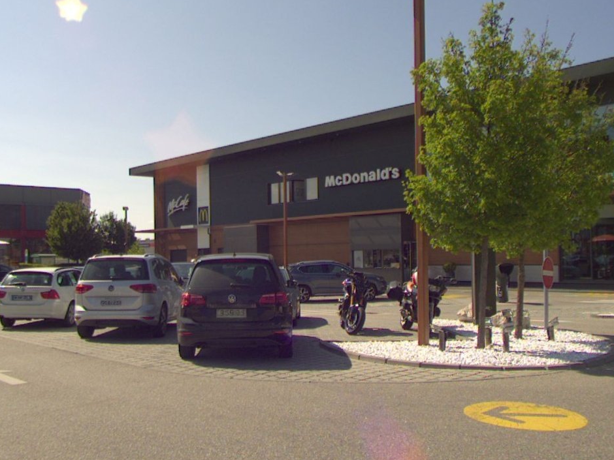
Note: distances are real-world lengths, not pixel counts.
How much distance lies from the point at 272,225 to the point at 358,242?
857 cm

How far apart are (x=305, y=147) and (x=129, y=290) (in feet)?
102

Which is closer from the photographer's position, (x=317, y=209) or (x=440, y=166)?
(x=440, y=166)

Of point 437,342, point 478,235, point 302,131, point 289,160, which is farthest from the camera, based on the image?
point 289,160

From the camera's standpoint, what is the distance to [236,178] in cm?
4707

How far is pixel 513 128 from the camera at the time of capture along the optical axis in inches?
365

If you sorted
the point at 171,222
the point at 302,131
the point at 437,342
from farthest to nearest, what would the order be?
1. the point at 171,222
2. the point at 302,131
3. the point at 437,342

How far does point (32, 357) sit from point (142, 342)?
2522 mm

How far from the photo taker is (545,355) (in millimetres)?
9286

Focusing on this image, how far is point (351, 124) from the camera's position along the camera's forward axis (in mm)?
37468

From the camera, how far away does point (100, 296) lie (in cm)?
1214

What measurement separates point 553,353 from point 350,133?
31209mm

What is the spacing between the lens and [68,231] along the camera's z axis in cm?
5274

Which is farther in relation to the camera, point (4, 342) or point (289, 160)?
point (289, 160)

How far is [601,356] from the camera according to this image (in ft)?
29.9

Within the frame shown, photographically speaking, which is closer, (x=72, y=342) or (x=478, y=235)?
(x=478, y=235)

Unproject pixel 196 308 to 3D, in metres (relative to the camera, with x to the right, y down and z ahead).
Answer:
(-1.58, 1.07, 9.11)

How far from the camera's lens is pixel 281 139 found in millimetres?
41372

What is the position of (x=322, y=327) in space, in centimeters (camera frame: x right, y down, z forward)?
(31, 205, 1423)

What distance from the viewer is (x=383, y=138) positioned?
1505 inches

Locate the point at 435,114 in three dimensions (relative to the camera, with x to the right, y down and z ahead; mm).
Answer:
(1842, -1624, 9796)

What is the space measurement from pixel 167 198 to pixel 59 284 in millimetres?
39344

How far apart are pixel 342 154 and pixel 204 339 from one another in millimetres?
31999
